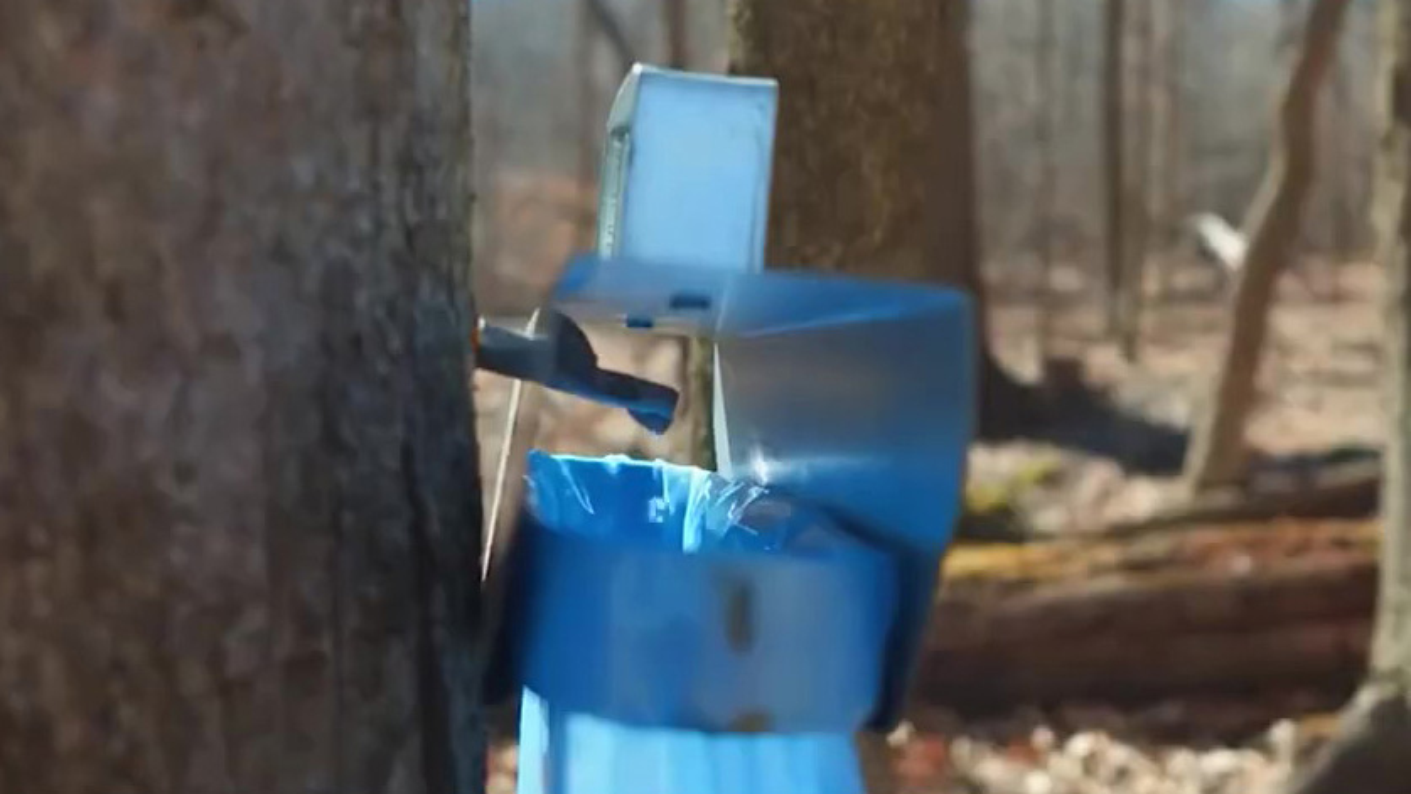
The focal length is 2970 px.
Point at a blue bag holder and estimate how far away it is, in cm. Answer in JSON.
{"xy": [796, 437], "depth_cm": 131.1}
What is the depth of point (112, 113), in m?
1.168
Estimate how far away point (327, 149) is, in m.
1.224
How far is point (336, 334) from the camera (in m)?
1.229
